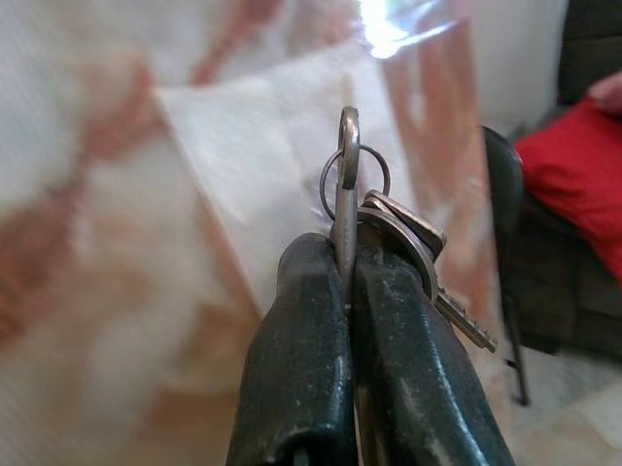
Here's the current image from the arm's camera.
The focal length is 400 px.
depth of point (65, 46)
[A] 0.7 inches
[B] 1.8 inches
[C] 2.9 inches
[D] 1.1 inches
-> C
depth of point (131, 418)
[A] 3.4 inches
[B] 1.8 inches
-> A
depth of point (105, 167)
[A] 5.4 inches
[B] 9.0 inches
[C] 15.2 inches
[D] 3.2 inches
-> D
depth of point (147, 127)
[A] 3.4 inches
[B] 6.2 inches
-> A
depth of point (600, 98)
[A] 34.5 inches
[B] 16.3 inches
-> A
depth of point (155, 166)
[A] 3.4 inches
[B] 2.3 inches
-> A
